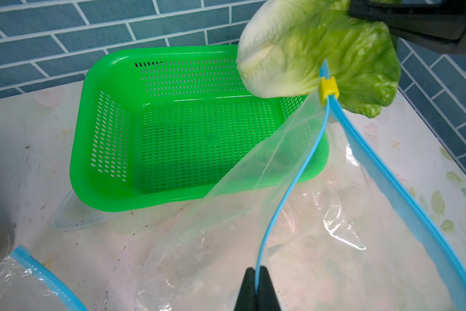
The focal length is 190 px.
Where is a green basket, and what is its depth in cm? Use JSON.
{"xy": [171, 119], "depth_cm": 39.0}
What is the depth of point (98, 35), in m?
0.361
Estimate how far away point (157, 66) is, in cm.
34.2
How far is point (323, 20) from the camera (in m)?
0.170
